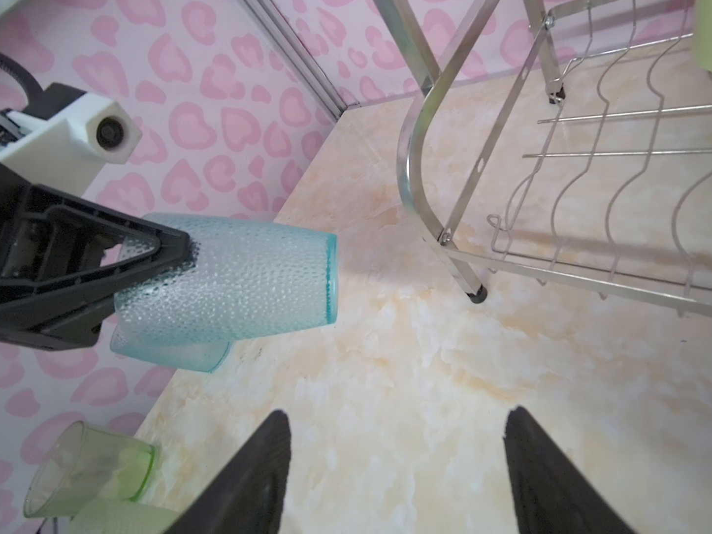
Operator: Is 20 centimetres more than the distance from the fingertips to the pale blue tumbler?
Robot: Yes.
